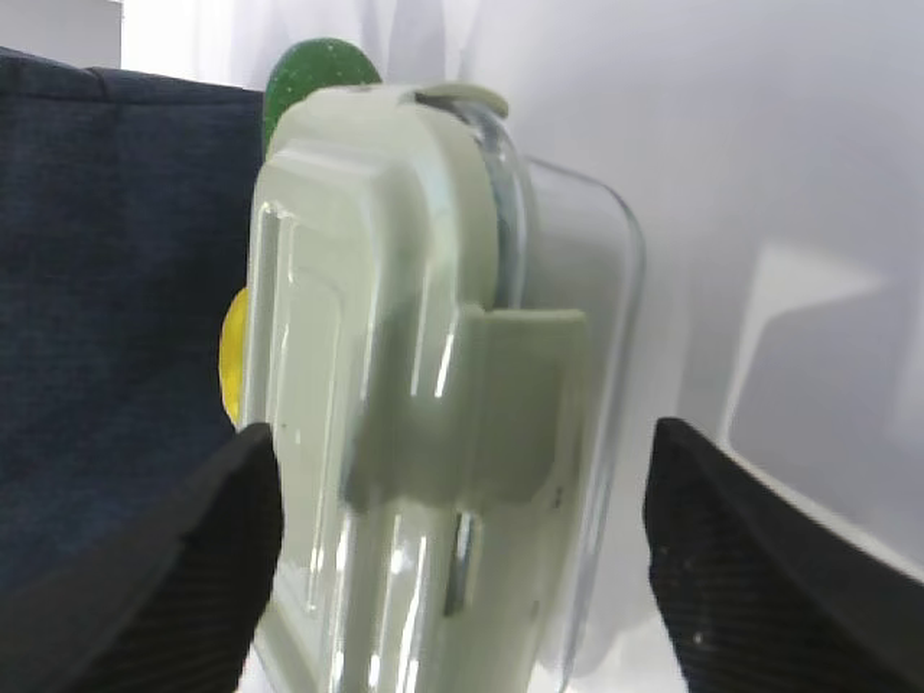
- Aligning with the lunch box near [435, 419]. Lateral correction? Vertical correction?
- Move the gripper 0.4 centimetres to the left and 1.4 centimetres up.
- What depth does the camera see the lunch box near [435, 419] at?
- 11.0 centimetres from the camera.
